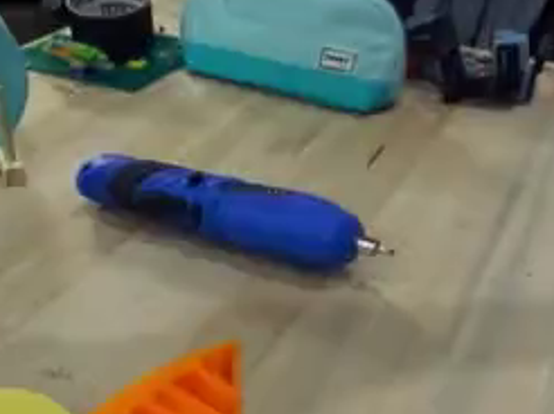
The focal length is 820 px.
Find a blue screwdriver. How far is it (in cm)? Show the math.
Location: (282, 223)
Edge pixels: (77, 174), (392, 252)
Apparent size = sqrt((392 - 77)**2 + (252 - 174)**2) = 325 px
Real size ~ 22.4 cm
Depth = focal length * real size / apparent size = 820 * 22.4 / 325 = 56.5 cm
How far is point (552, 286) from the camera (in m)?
0.530
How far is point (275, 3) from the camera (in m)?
0.767
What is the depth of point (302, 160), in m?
0.672
